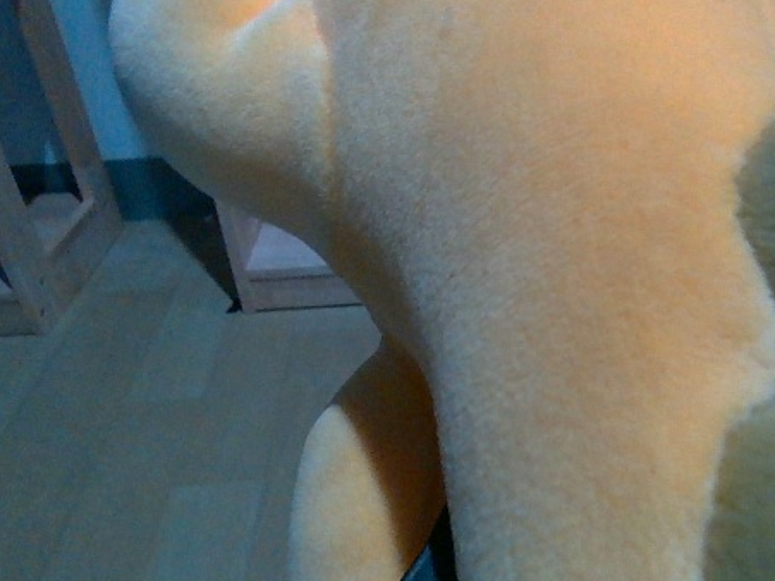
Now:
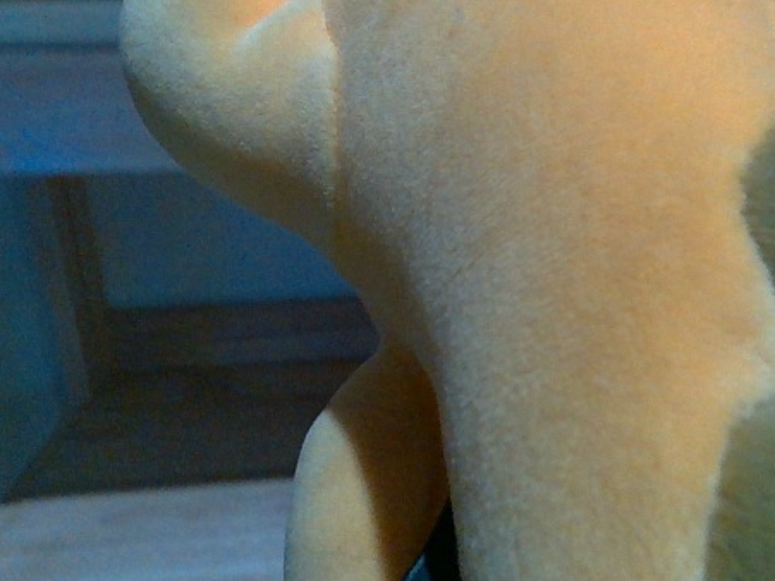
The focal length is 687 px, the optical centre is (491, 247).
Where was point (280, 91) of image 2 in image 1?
moved
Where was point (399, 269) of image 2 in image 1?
on the gripper
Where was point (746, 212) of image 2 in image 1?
moved
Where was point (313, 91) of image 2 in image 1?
moved
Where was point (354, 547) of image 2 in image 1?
moved
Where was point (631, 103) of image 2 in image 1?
moved
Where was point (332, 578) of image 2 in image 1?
moved
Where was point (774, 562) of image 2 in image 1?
on the gripper
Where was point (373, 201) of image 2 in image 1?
moved
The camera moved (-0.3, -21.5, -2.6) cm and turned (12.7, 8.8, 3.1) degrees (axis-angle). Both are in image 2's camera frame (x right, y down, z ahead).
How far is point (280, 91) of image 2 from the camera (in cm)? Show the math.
Match in image 1: it moved, so can't triangulate
Estimated depth ≈ 9.7 cm
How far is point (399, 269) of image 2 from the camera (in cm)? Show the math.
Match in image 1: it moves with the camera, so can't triangulate
Estimated depth ≈ 8.3 cm
